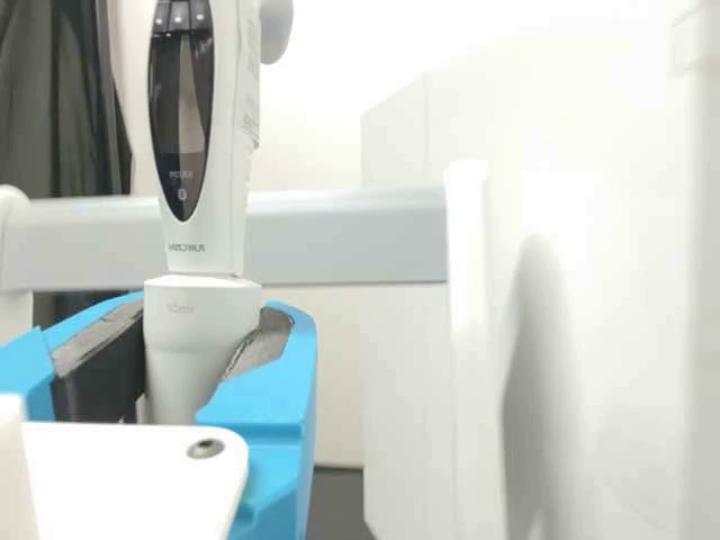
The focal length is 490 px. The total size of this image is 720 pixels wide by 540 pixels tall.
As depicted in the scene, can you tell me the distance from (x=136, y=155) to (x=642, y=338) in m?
1.167

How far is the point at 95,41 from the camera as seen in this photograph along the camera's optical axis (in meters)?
1.084

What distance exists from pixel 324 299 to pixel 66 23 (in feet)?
2.658

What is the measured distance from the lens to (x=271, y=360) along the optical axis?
0.099 metres

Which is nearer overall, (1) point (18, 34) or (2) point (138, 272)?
(2) point (138, 272)

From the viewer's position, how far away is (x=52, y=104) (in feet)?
3.433

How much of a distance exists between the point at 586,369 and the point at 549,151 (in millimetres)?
112

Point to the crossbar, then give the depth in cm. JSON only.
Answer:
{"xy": [348, 239], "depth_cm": 25.4}

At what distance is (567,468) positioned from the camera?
0.257m

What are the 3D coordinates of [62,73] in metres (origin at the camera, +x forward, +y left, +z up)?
(1.056, 0.643, 0.418)

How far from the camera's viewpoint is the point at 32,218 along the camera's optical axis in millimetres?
283

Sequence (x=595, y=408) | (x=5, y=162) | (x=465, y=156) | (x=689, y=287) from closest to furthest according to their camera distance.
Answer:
(x=689, y=287)
(x=595, y=408)
(x=465, y=156)
(x=5, y=162)

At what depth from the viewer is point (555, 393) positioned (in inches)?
10.32

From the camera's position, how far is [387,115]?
0.446 metres

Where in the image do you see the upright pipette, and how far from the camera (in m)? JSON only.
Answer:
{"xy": [204, 243], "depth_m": 0.114}

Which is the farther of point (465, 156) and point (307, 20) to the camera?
point (307, 20)

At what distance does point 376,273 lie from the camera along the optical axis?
25.1 centimetres

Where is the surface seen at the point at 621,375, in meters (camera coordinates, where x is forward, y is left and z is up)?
(0.222, -0.115, -0.048)

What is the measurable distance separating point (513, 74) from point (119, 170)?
1.061m
